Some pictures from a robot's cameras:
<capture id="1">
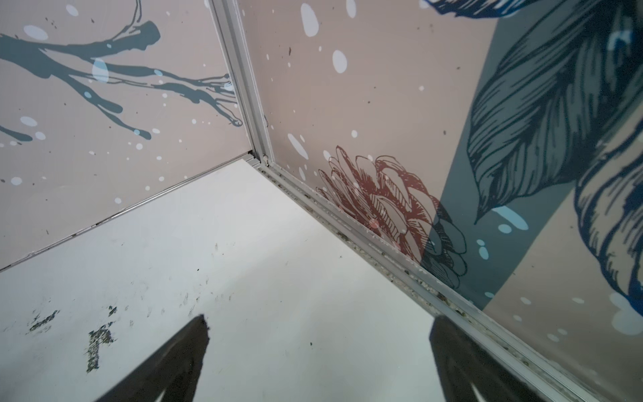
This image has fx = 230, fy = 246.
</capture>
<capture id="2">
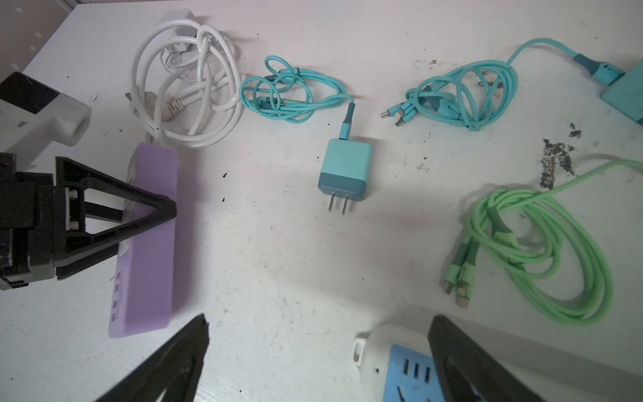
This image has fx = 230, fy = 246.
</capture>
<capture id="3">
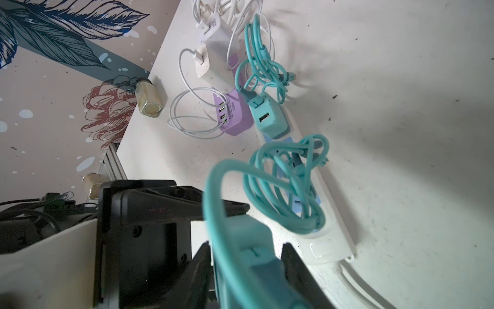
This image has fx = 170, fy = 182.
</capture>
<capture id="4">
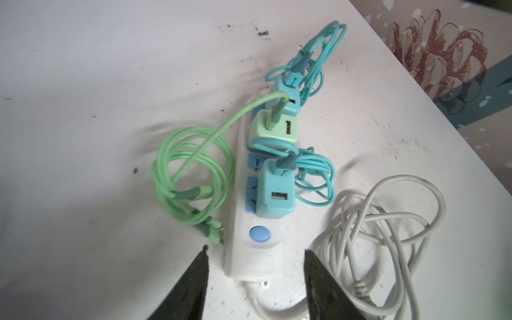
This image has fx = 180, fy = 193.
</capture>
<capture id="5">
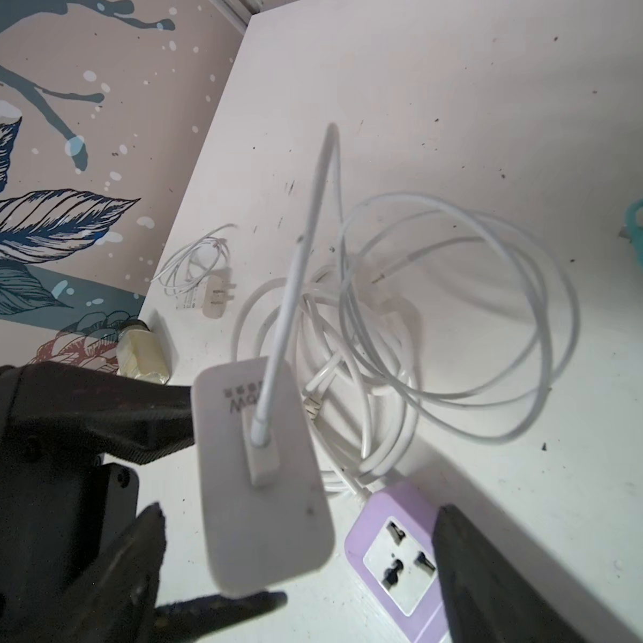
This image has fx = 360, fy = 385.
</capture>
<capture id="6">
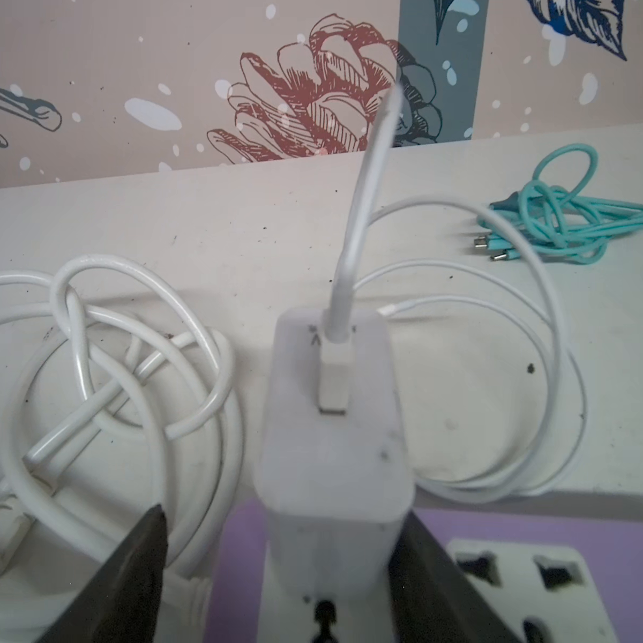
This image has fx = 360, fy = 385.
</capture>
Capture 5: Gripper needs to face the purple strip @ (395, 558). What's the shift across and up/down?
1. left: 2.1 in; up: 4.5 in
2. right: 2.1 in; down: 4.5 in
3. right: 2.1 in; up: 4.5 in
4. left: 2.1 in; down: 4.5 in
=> 2
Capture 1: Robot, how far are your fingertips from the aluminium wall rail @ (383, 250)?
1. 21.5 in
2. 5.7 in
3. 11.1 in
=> 3
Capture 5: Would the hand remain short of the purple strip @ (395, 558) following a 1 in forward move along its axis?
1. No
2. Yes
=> 2
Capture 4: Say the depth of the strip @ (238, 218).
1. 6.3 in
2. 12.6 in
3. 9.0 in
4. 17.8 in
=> 1
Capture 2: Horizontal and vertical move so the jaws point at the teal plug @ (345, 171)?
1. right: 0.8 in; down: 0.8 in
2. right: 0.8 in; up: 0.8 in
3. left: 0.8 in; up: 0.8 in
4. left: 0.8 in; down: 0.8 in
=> 2
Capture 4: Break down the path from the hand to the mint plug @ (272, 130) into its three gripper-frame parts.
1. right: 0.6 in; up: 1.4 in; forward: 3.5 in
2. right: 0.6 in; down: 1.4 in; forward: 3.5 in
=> 1
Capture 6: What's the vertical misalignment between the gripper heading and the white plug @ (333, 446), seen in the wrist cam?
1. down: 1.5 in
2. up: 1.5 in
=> 2
